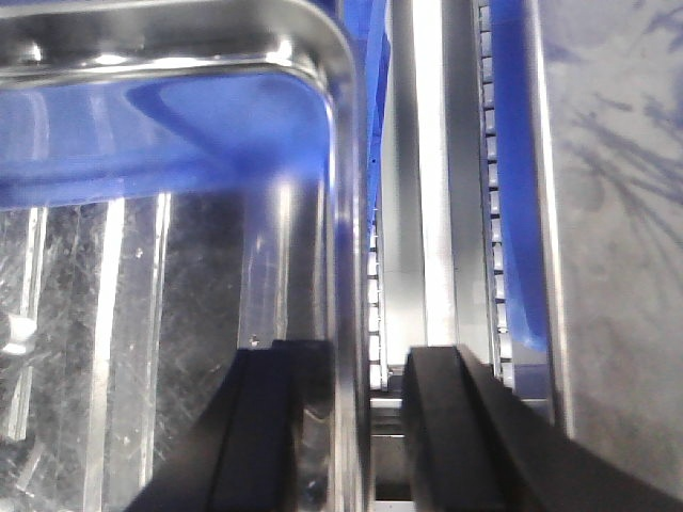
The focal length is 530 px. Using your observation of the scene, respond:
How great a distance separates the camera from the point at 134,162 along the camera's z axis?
0.553 ft

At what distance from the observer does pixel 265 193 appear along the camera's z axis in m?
0.162

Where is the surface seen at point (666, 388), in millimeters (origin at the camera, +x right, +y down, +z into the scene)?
(63, 29, 103)

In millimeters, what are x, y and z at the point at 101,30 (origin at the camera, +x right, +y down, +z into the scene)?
(-59, -51, 131)

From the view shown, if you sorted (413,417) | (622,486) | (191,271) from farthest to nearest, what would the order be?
(191,271) → (413,417) → (622,486)

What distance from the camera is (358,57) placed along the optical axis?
0.124m

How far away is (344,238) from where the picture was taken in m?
0.117

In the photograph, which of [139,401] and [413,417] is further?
[139,401]

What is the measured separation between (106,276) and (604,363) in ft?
0.490

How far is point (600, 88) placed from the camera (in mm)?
115

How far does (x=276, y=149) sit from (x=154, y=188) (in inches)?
1.93

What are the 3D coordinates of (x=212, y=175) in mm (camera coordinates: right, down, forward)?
(-40, -20, 167)

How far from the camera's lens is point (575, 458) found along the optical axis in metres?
0.071

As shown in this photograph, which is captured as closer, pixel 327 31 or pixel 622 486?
pixel 622 486

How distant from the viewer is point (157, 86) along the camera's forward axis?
139 mm

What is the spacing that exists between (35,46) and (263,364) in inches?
4.10

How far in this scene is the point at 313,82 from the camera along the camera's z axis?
5.12 inches

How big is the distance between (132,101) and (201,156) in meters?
0.025

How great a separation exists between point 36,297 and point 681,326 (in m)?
0.185

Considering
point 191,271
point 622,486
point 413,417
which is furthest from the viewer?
point 191,271

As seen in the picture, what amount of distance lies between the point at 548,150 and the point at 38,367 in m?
0.171

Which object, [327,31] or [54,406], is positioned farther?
[54,406]

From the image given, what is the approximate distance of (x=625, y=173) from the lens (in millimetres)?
113
